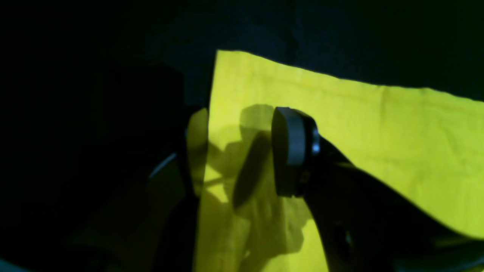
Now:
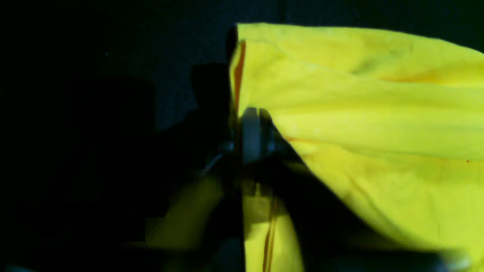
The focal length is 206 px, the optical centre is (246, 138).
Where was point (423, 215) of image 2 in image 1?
out of view
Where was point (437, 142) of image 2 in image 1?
out of view
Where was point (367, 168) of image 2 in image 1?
out of view
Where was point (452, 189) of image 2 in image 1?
out of view
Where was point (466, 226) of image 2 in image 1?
out of view
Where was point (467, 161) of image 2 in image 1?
out of view
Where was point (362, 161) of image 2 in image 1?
out of view
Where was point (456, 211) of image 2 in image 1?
out of view
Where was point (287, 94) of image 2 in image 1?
out of view
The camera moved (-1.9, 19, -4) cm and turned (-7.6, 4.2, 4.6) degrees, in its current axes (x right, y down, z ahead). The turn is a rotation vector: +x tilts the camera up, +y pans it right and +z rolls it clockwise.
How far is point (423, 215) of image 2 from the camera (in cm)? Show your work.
Same point in image 1: out of view, so can't triangulate
Depth ≈ 15.3 cm
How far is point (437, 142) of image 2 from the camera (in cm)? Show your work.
Same point in image 1: out of view, so can't triangulate
Depth ≈ 15.4 cm
